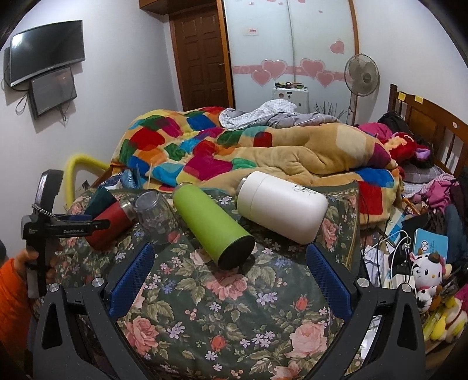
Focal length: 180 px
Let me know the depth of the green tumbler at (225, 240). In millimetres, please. 228 millimetres
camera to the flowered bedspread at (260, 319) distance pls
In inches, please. 7.6 inches
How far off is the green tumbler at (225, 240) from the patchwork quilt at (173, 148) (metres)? 0.678 metres
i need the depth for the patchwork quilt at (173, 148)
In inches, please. 31.4 inches
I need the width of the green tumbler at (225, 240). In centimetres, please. 5.9 centimetres
